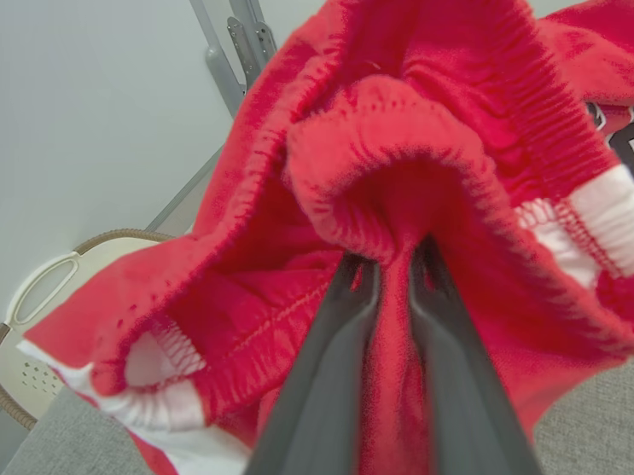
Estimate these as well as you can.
(1) If I drew a straight line from the spot at (151,205) to the spot at (84,421), how long would it be, in metres?
Solution: 0.511 metres
(2) Could you check if the spot at (18,391) is closer to the camera than 1 metre?
Solution: Yes
(3) Compute the depth of the spot at (116,459) in camera coordinates. (in metres)
Solution: 0.211 metres
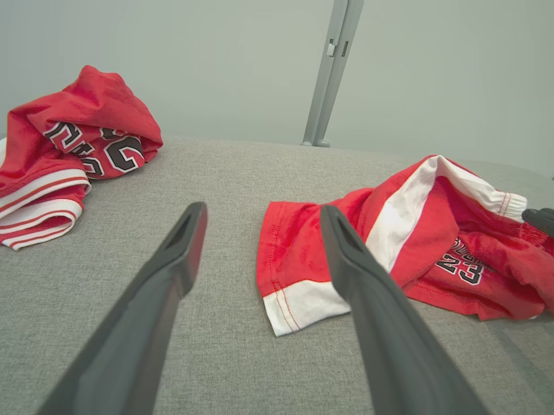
(4) If I drew a straight line from the spot at (493,305) to the spot at (128,116), how long would it be, in metres?
Solution: 0.377 metres
(5) Could you check if the spot at (456,346) is closer to the camera than 0.1 metres?
Solution: No
(6) Compute the depth of the spot at (23,224) in camera coordinates. (in metres)
Solution: 0.217 metres
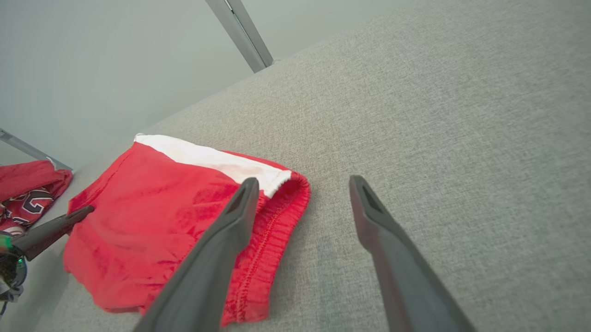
(7) If I drew a straight line from the spot at (59,277) to the spot at (235,26), how long would it be, in metres?
Solution: 0.574 metres
(8) Could you check if the spot at (235,26) is closer to the camera than 1.1 metres?
Solution: Yes
(9) Compute the depth of the spot at (336,230) in camera coordinates. (in metres)
Solution: 0.141 metres
